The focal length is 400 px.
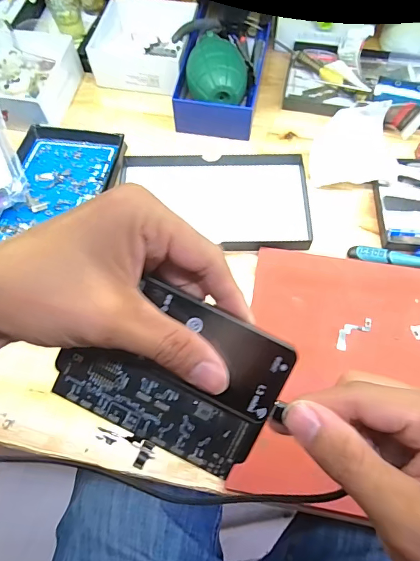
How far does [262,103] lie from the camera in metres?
0.438

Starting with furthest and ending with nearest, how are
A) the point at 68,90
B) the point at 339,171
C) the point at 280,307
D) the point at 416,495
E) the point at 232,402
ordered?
the point at 68,90
the point at 339,171
the point at 280,307
the point at 232,402
the point at 416,495

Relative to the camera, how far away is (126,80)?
0.434m

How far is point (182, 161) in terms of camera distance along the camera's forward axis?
0.395 m

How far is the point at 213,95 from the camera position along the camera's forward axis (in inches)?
14.79

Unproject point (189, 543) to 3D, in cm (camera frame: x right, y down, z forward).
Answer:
(-2.0, 25.2, 38.1)

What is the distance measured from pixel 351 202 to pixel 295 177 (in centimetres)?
5.8

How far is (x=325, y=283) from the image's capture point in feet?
1.121

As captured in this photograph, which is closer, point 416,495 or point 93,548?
point 416,495

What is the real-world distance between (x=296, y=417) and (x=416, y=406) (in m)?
0.052

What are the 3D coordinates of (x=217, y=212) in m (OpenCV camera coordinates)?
(0.006, -0.063, 0.367)

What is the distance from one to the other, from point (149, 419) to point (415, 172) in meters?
0.337

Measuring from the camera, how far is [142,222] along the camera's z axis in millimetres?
170

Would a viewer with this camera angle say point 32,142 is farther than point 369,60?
No

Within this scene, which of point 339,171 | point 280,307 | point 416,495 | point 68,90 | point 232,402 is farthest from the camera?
point 68,90

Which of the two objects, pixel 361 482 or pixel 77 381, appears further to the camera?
pixel 77 381

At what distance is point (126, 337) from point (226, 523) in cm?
76.5

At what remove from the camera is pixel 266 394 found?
19.2 centimetres

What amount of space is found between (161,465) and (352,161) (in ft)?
1.040

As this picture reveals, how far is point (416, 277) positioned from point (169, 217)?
0.833ft

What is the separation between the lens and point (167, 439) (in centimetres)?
20.0

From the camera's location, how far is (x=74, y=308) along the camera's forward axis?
0.535 ft

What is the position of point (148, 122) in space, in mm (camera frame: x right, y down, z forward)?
(-67, -171, 429)
